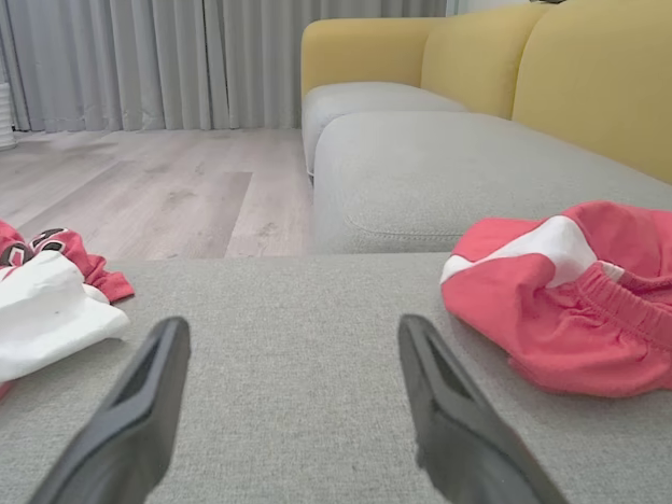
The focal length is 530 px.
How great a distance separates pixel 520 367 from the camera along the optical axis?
0.268 m

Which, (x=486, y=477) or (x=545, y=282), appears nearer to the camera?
(x=486, y=477)

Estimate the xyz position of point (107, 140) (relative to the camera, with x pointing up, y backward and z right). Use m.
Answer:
(0.716, -3.302, -1.465)

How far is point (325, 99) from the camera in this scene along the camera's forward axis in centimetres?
220.3

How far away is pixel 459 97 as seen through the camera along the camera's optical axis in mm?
2190

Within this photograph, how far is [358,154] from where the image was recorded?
1.049 metres

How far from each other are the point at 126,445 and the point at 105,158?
2.960 metres

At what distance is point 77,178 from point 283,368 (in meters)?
2.398

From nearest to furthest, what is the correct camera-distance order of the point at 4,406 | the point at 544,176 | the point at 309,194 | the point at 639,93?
the point at 4,406 → the point at 544,176 → the point at 639,93 → the point at 309,194

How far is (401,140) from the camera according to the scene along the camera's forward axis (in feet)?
3.675

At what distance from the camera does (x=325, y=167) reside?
115.7 centimetres

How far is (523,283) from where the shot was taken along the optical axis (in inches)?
11.02

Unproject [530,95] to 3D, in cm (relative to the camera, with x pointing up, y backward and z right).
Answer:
(45.3, -160.5, 56.0)

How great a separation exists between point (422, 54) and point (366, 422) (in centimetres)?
281.6

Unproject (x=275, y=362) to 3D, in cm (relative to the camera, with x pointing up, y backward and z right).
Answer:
(-6.5, -30.2, -3.6)

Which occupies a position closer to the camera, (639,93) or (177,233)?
(639,93)

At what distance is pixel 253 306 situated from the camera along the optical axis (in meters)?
0.371

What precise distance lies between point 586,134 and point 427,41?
5.561 ft

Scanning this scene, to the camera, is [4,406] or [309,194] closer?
[4,406]

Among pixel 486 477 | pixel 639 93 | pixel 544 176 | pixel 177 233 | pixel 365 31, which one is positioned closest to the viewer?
pixel 486 477

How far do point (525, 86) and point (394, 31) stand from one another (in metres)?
1.361

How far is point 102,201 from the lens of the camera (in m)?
1.985

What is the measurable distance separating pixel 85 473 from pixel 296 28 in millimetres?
3845
